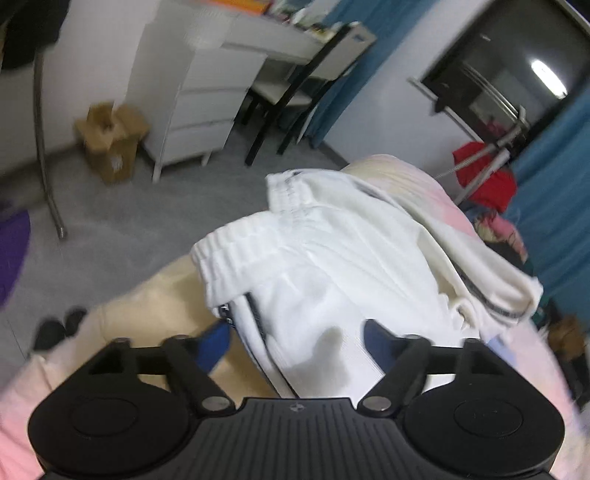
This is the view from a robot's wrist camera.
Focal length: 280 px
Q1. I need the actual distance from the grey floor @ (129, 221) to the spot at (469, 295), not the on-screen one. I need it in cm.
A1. 113.4 centimetres

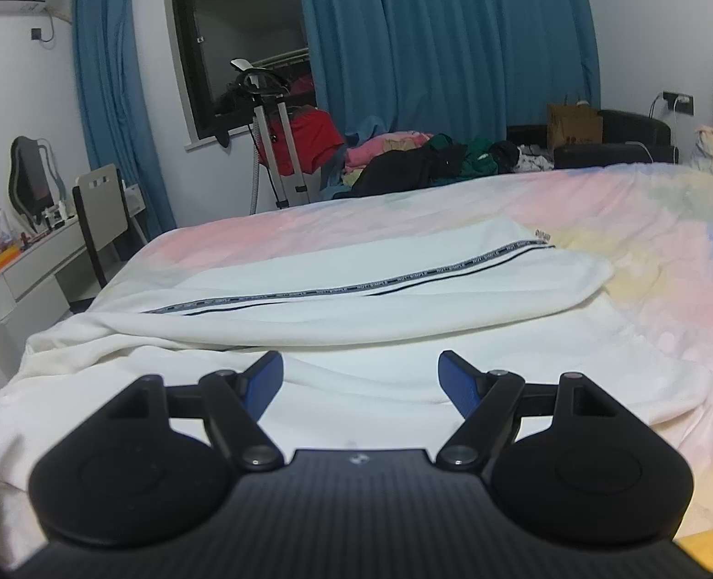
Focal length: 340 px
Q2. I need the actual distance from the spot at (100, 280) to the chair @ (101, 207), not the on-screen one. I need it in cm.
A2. 34.3 centimetres

